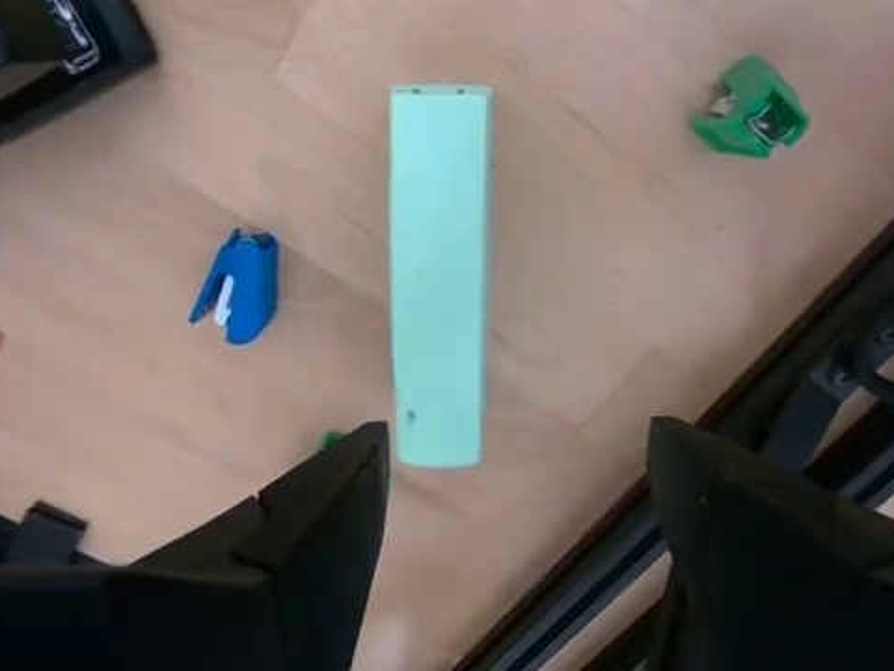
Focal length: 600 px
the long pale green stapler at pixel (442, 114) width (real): 2.7 centimetres.
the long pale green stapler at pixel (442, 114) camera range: 16.3 centimetres.
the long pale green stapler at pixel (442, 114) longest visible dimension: 11.2 centimetres.
